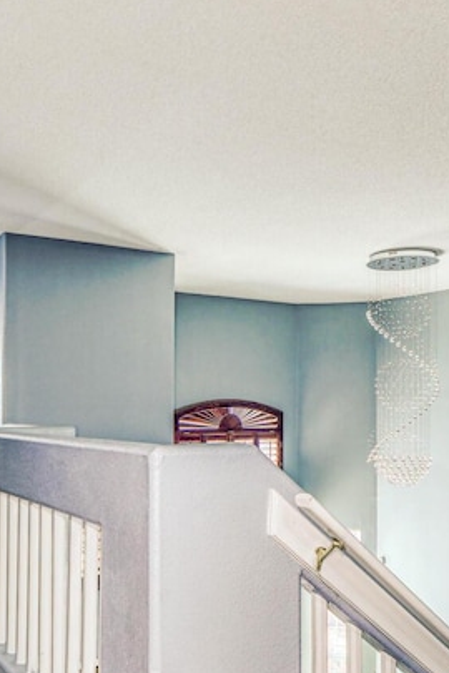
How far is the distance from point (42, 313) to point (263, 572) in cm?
386

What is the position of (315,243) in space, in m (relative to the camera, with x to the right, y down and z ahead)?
(0.63, -0.63, 5.27)

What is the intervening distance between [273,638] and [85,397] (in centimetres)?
381

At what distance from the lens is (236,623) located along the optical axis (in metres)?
1.56

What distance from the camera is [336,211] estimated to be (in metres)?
4.48

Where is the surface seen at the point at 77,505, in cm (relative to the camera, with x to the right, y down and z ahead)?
(-39, 45, 187)

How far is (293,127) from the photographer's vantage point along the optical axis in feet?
10.6

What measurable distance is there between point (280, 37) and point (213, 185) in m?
1.51

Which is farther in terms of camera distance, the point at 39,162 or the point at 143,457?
the point at 39,162

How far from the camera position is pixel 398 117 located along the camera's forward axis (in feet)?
10.3

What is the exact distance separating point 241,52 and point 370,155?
1.14m

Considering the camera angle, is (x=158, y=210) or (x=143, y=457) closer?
(x=143, y=457)

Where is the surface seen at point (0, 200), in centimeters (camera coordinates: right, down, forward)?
(-132, -78, 431)

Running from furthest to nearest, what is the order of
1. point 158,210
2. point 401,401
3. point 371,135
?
1. point 401,401
2. point 158,210
3. point 371,135

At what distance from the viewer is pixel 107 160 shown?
3.64 metres

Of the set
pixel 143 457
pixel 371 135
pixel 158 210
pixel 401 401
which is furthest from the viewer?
pixel 401 401

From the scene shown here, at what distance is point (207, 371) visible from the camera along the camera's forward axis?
25.7ft

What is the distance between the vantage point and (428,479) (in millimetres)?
7190

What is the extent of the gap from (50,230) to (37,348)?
0.82 m

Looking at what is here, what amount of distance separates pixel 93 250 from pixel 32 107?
2.38m

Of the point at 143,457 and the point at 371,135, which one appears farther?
the point at 371,135

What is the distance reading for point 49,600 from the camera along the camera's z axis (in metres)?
2.10

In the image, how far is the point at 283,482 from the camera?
1.65m
